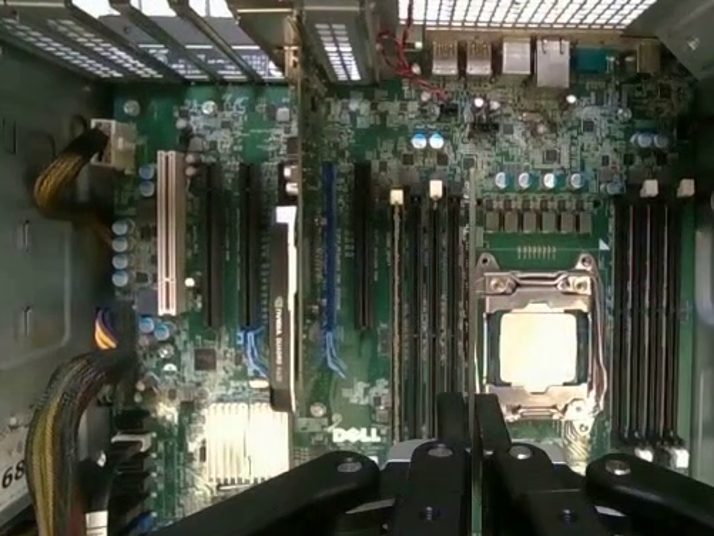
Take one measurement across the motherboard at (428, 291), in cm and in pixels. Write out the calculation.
Actual size ≈ 30.9 cm
Edge pixels: (131, 307), (692, 278)
Size in pixels = √((692 - 131)² + (307 - 278)²) = 562 px
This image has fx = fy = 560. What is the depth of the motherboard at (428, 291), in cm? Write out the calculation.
Depth = focal length · actual size / size in pixels = 560 · 30.9 / 562 = 30.8 cm
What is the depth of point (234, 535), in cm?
8.0
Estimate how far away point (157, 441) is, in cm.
30.6
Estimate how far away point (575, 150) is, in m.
0.312
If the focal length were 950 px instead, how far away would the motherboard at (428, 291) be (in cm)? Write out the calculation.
Depth = focal length · actual size / size in pixels = 950 · 30.9 / 562 = 52.2 cm
